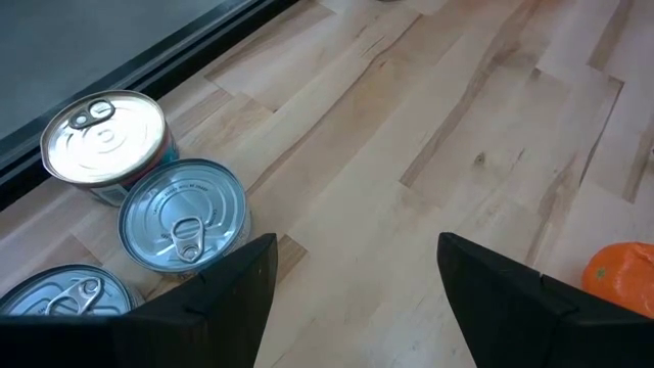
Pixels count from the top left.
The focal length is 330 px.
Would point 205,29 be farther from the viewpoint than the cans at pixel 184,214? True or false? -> True
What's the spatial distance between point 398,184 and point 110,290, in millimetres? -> 219 mm
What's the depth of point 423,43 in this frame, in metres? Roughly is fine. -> 0.37 m
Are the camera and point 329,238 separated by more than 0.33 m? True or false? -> False
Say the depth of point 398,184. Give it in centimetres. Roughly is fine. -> 28 cm
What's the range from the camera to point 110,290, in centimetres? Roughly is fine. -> 20 cm
